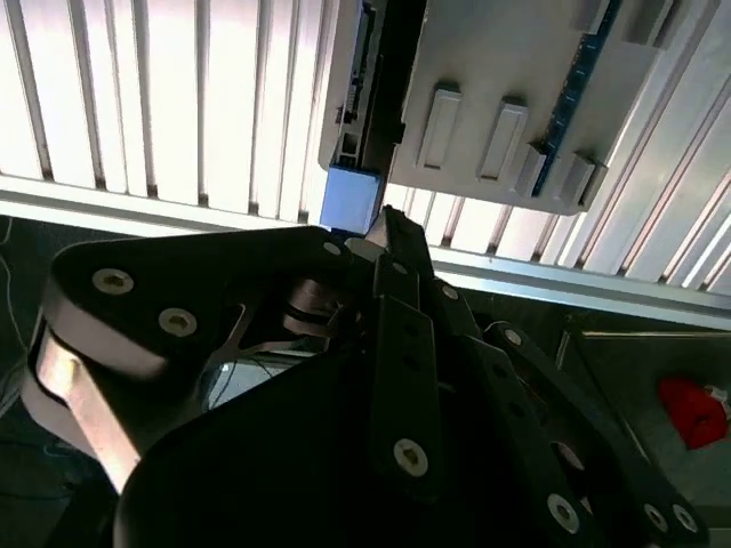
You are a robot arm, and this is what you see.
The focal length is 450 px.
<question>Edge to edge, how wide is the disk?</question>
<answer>21 mm</answer>
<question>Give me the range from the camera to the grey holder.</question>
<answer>290 mm</answer>
